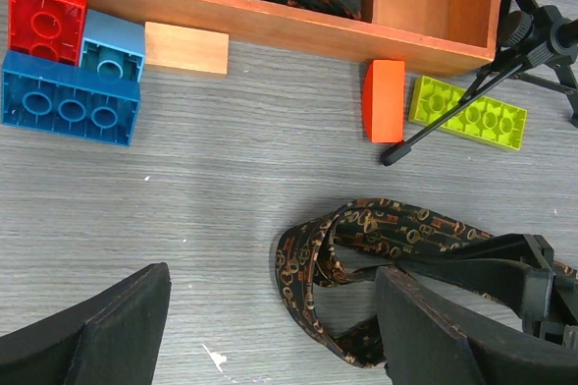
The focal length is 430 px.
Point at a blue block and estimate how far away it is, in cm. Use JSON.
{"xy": [62, 98], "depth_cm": 21.4}
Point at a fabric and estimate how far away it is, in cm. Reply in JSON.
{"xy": [392, 230], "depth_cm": 29.8}
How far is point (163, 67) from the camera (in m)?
0.255
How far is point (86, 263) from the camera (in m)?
0.259
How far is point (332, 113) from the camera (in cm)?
29.7
